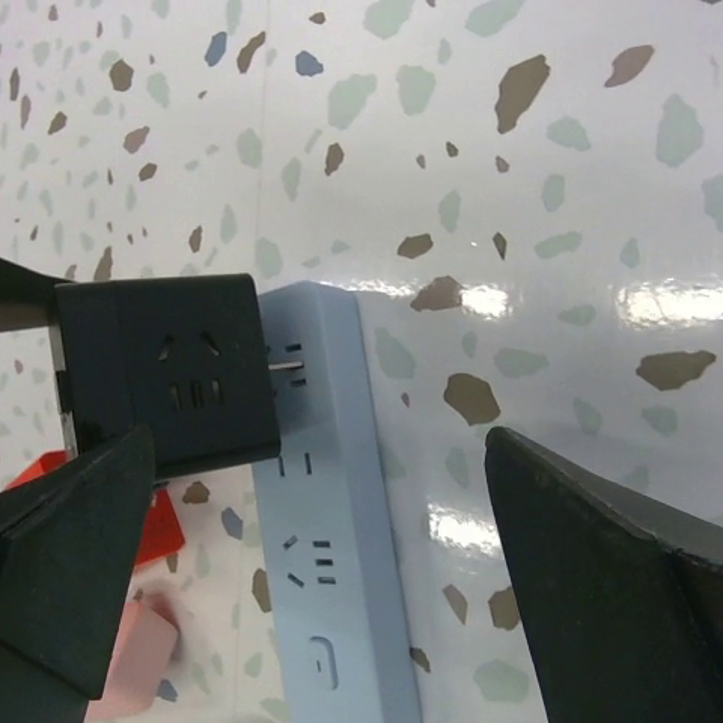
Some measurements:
If a sideways scanning beam hits the light blue power strip after the cube located at 169,377, is it travelling toward the left or right?

Right

Suppose a hand passes sideways just in front of the lens, blocking the cube located at 169,377 later than the light blue power strip. From which side, right or left, did it enter?

Right

Suppose we store range-from-camera for the small pink block located at 131,663 and the cube located at 169,377. Which gets the minimum of the two ranges, the small pink block located at 131,663 or the cube located at 169,377?

The cube

If a waterline drawn on the image rose steadily from its bottom edge, which of the cube located at 169,377 or the light blue power strip would it reach last?

The cube

